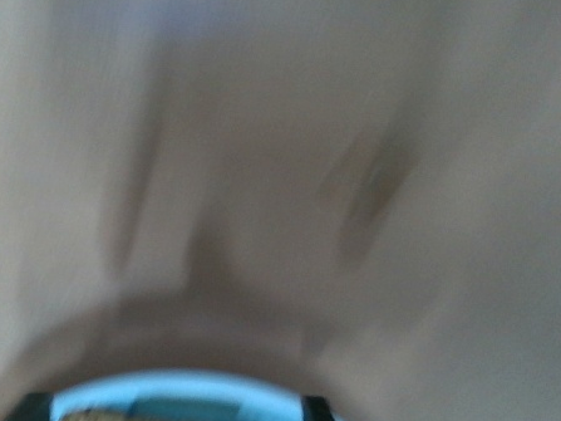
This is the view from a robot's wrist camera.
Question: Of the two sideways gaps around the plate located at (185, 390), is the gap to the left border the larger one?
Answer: no

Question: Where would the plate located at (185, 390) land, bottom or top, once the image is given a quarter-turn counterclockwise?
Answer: bottom

